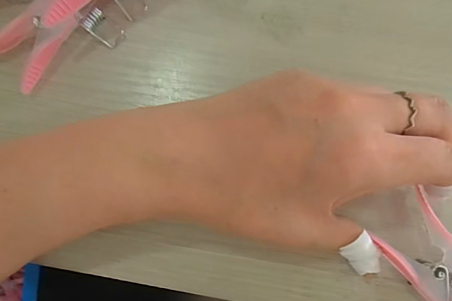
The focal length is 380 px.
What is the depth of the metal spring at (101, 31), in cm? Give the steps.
Edges: (86, 14), (119, 43)
Physical size ≈ 2.5 cm
Size in the image = √((119 - 86)² + (43 - 14)²) = 44 px
Distance = focal length · physical size / size in the image = 380 · 2.5 / 44 = 21.6 cm
